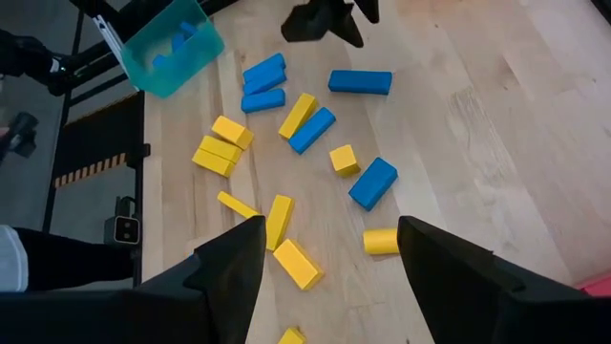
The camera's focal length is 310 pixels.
Camera's view: is rightward or leftward the way to push the short yellow block at pixel (230, 130) so it ends up touching the blue block at pixel (378, 177)? Return JSON. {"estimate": "rightward"}
Horizontally speaking, is the blue block at pixel (378, 177) between the short yellow block at pixel (230, 130) and the right edge of the image? Return JSON. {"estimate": "yes"}
